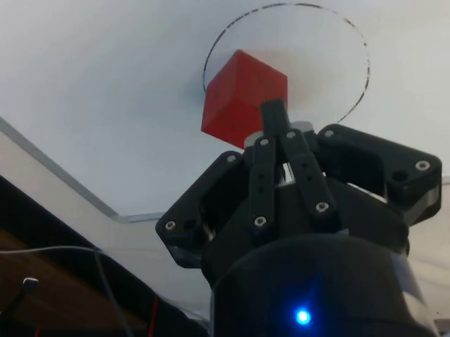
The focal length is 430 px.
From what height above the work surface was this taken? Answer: 9.8 in
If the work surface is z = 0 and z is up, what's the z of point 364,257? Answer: 8.1 in
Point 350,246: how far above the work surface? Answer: 8.0 in
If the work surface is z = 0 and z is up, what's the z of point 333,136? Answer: 5.4 in
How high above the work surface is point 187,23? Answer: 0.0 in
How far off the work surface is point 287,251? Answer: 8.1 in
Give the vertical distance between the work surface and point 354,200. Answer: 7.1 in
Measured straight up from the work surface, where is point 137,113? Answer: 0.0 in
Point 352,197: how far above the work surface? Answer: 7.0 in
